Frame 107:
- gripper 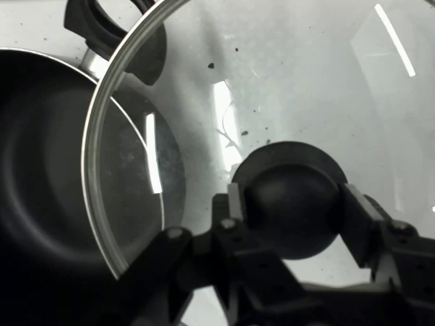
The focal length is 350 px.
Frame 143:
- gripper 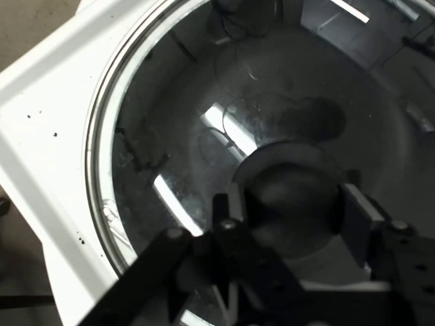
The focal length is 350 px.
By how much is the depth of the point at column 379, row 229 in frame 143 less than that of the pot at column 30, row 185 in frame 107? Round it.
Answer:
0.28 m
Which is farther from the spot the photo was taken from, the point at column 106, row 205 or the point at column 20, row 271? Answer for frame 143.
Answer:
the point at column 20, row 271
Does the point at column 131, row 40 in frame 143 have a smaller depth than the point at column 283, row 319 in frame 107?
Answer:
no
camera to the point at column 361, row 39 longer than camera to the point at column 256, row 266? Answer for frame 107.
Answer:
yes
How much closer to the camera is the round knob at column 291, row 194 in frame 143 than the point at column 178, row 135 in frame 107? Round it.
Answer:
0.21 m
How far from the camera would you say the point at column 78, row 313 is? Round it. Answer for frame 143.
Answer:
0.41 m
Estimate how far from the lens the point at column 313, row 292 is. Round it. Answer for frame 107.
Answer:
0.10 m
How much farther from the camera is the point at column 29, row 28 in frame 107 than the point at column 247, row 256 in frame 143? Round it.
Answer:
0.27 m
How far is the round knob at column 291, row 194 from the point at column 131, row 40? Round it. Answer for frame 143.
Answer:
0.13 m
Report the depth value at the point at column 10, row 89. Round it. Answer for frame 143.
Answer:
0.35 m
